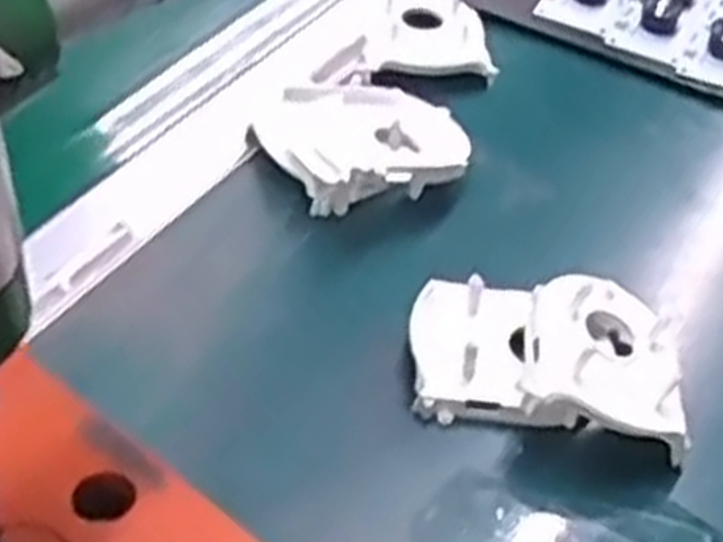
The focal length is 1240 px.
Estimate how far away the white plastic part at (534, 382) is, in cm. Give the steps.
Opposite edges: (408, 329), (681, 380)
True size ≈ 10.9 cm
Size in pixels = √((681 − 408)² + (380 − 329)²) = 278 px
Distance = focal length × true size ÷ size in pixels = 1240 × 10.9 ÷ 278 = 48.6 cm
